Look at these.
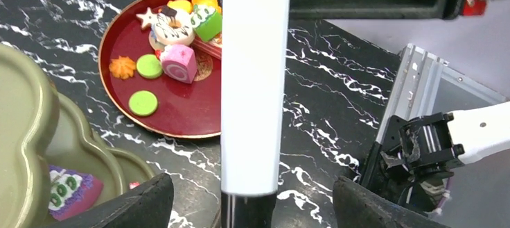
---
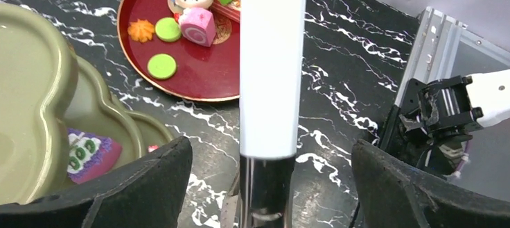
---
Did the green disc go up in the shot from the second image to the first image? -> no
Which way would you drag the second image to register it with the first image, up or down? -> down
